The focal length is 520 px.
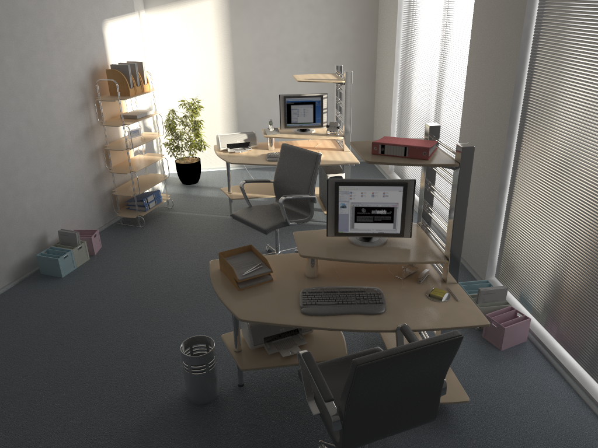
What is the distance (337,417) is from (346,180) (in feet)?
4.54

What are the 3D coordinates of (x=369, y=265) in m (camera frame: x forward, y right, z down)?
(3.28, 0.45, 0.26)

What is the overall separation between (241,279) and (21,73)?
2.94 metres

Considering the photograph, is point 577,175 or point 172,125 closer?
point 577,175

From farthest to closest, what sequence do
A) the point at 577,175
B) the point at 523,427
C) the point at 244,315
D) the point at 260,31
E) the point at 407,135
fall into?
1. the point at 260,31
2. the point at 407,135
3. the point at 577,175
4. the point at 523,427
5. the point at 244,315

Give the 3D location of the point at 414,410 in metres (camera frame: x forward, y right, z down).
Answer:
(2.31, 0.52, 0.83)

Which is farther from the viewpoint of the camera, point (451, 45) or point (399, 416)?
point (451, 45)

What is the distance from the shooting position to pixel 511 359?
3.55m

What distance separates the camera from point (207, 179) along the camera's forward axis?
7041mm

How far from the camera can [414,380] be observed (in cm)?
219

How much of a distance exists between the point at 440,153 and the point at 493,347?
1579 millimetres

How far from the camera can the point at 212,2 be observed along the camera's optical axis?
6512 millimetres

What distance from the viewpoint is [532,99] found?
3644 millimetres

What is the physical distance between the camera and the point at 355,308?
2815 millimetres

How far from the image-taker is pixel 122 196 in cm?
579

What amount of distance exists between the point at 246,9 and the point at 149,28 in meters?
1.24

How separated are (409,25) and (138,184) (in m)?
3.52

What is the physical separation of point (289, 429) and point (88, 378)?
1424mm

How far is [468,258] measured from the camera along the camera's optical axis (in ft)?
15.5

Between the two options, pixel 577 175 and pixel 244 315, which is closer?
pixel 244 315

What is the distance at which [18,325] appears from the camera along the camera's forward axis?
4.01 meters

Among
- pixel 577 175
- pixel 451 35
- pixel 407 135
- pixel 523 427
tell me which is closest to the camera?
pixel 523 427

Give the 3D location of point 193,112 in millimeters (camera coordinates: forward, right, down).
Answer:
(6587, -1341, -1422)
